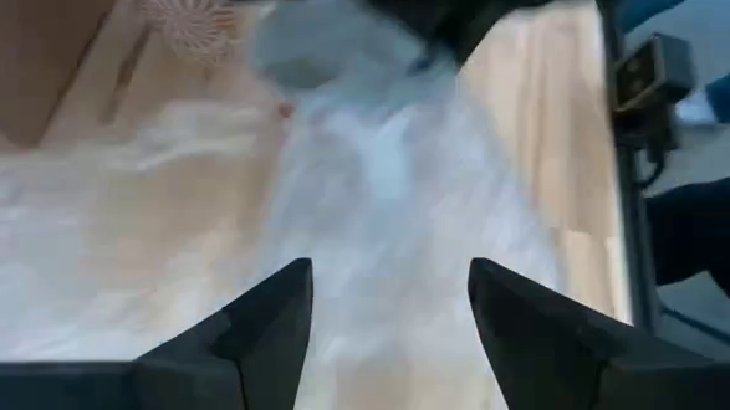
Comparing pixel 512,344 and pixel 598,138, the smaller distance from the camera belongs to pixel 512,344.
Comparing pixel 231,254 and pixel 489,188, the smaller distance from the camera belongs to pixel 231,254.
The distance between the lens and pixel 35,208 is 229 mm.
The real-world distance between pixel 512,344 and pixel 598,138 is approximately 269 mm.
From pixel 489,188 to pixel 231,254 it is 171 mm.
